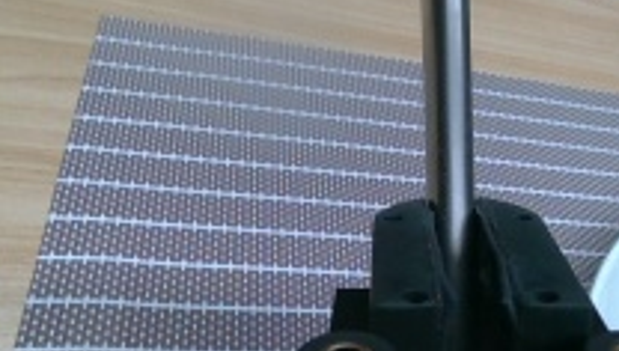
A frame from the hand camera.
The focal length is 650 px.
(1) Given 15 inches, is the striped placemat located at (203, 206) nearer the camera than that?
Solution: yes
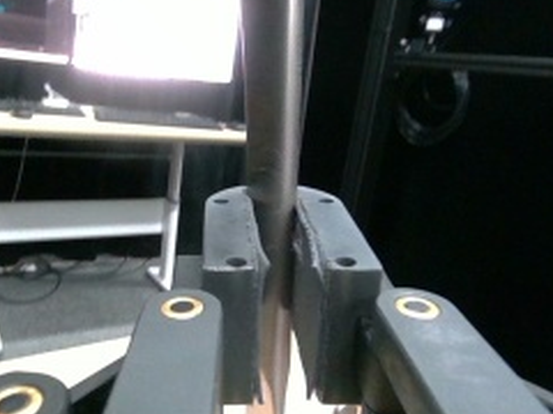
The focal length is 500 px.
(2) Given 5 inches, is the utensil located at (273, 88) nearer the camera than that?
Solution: yes
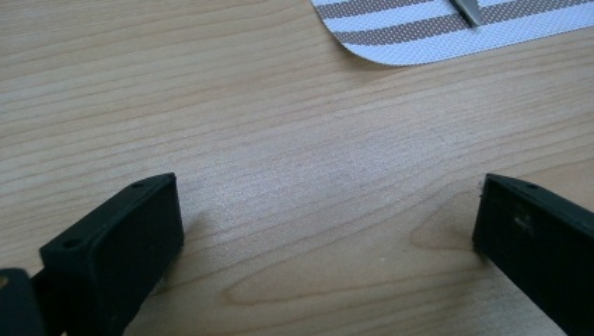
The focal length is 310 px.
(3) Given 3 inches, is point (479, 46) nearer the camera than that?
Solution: no
